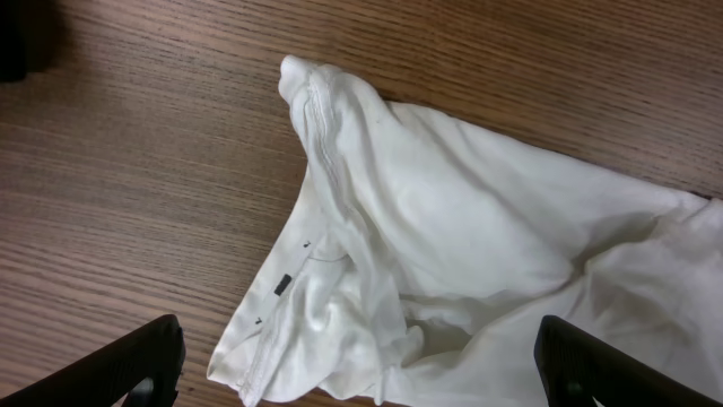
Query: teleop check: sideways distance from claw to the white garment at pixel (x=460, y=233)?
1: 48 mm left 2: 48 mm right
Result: 2
